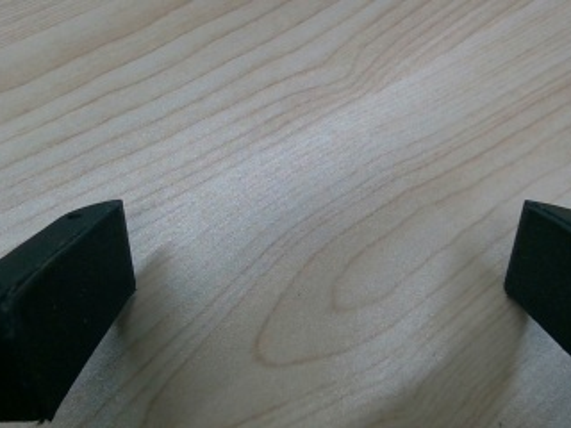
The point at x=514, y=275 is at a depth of 9 cm.
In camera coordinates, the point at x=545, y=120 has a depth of 12 cm.
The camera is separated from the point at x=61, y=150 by 11 cm.
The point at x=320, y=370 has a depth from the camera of 9 cm.
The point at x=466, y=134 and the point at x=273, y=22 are 7 cm apart.
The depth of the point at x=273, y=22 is 13 cm.
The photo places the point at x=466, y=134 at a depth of 11 cm.
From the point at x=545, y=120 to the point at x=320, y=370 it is 10 cm.
